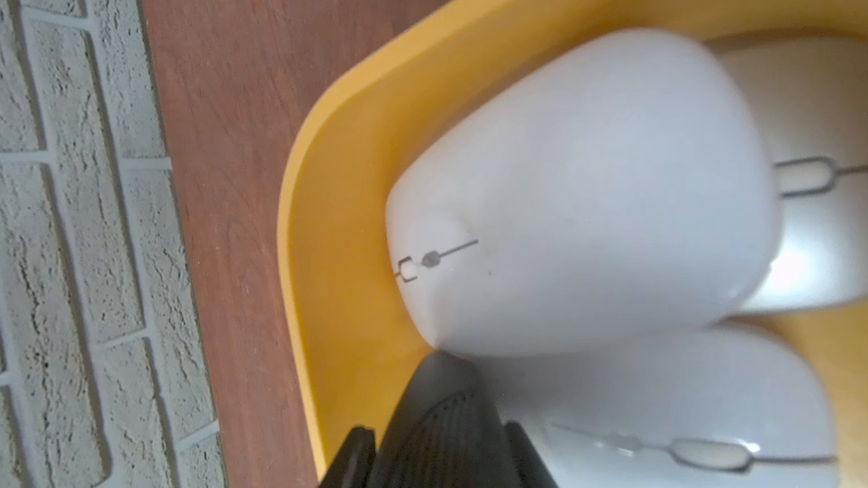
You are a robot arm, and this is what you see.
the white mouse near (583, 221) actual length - 9.1 cm
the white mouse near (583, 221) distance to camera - 7.6 cm
